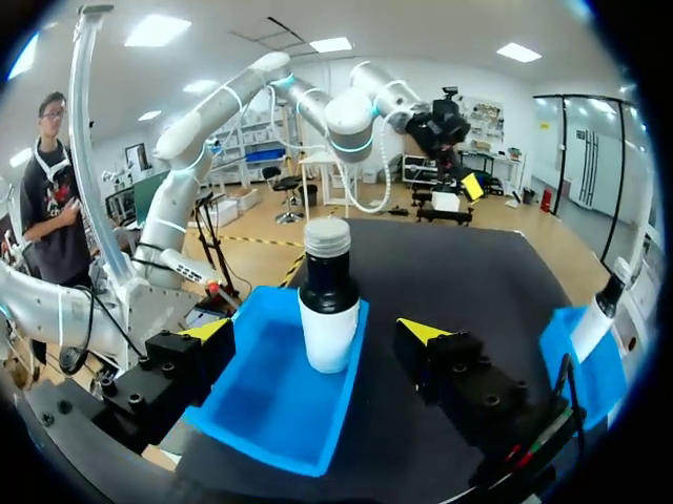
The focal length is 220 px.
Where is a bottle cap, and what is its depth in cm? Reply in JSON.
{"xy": [332, 246], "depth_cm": 17.6}
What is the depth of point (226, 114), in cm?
48.7
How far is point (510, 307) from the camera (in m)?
0.308
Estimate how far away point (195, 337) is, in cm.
7.4
